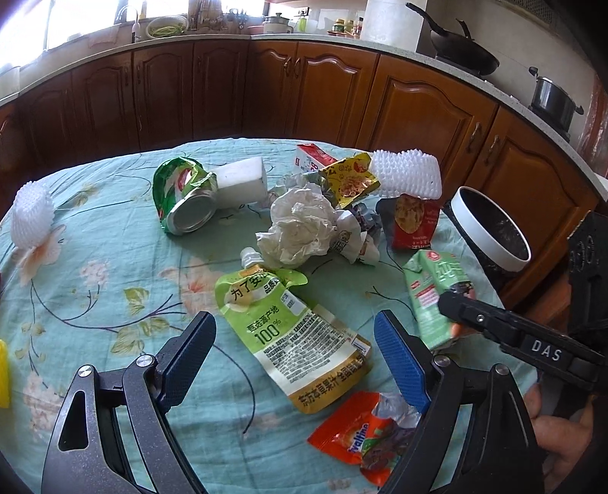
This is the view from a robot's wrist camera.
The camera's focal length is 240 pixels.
What's the depth to the spot at pixel (x=324, y=268), in m? Number only. 0.22
How far from the camera would you say the spot at pixel (x=267, y=165) is, in m? Number only. 0.34
Tell which is farther away: the spot at pixel (x=472, y=211) or the spot at pixel (x=315, y=206). spot at pixel (x=472, y=211)
At what distance from the camera does the spot at pixel (x=373, y=342) appear, in m? Number only. 0.17
how far between the spot at pixel (x=309, y=290) and the spot at pixel (x=267, y=165)
Use m. Number only. 0.22
If you stretched a string from the spot at pixel (x=376, y=404) straight to the spot at pixel (x=315, y=206), how long would it be, in m? Number only. 0.15
Which is nearer in depth, the spot at pixel (x=309, y=290) or the spot at pixel (x=376, y=404)? spot at pixel (x=376, y=404)
